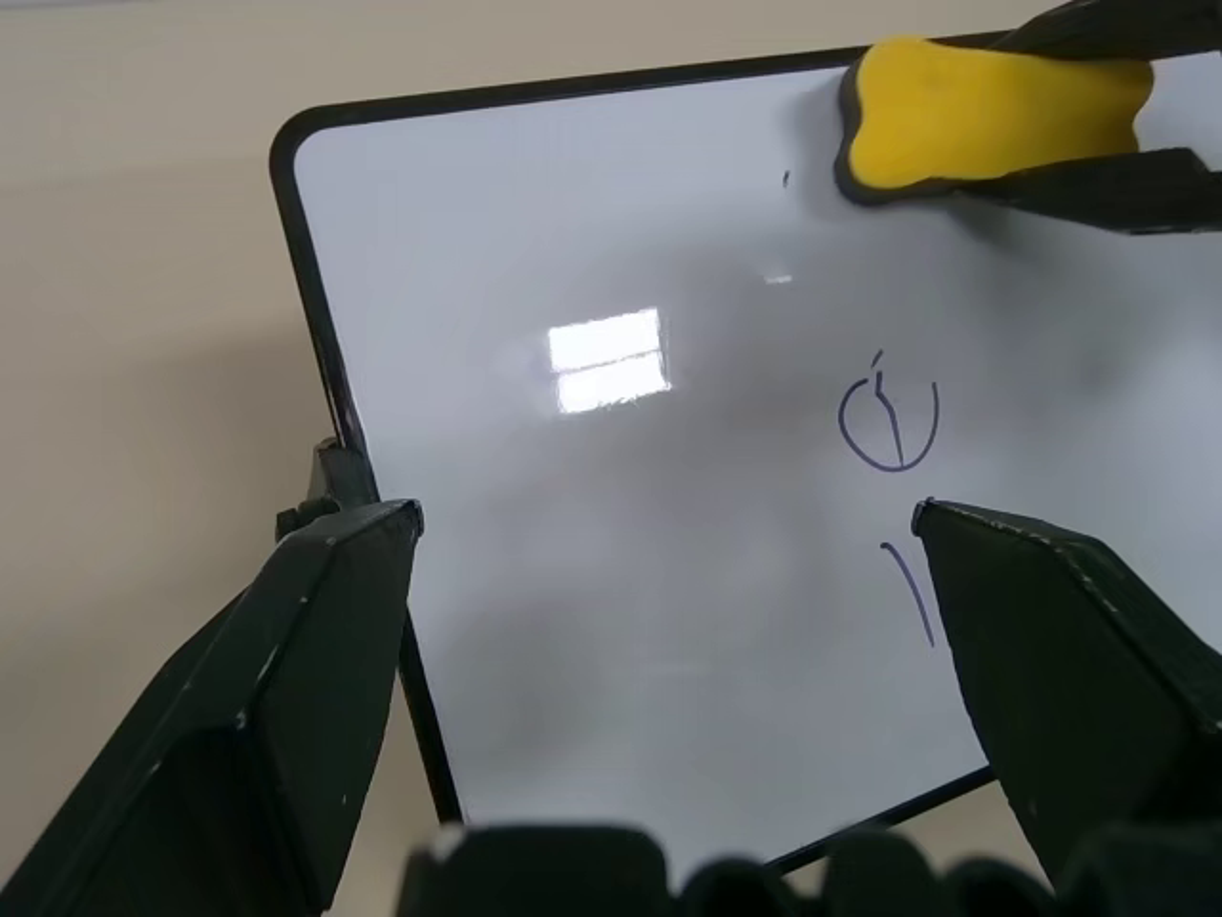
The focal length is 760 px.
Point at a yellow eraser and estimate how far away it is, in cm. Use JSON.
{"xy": [940, 115], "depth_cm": 17.8}
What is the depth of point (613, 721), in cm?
17.4
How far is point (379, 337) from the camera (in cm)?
15.9
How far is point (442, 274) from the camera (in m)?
0.163
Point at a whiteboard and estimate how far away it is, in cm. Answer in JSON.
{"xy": [655, 371], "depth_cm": 17.8}
